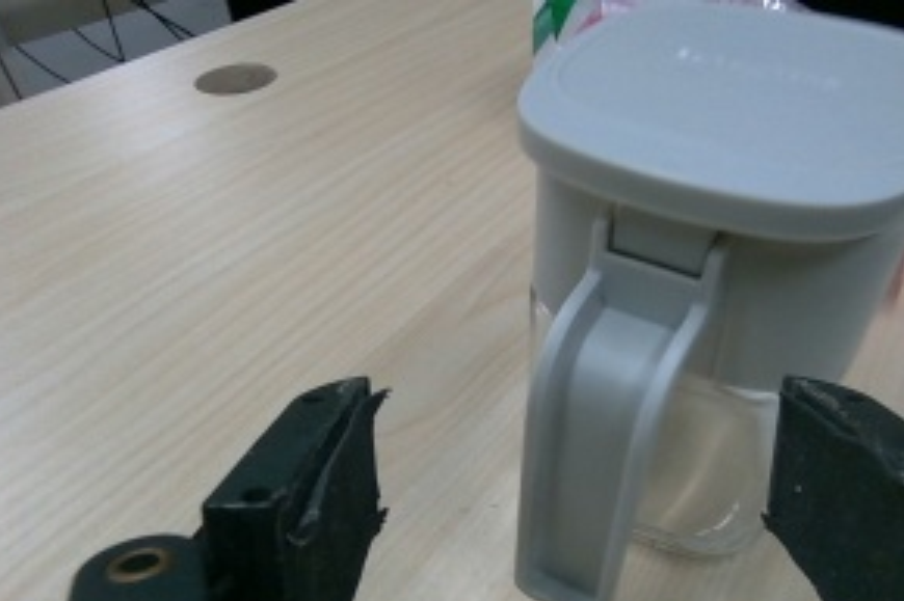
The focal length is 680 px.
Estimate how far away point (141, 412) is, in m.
0.218
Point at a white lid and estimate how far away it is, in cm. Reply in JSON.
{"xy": [755, 123], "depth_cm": 11.5}
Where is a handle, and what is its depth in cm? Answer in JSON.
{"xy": [634, 316], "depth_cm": 11.6}
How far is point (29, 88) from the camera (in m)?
1.347
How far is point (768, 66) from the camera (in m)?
0.132
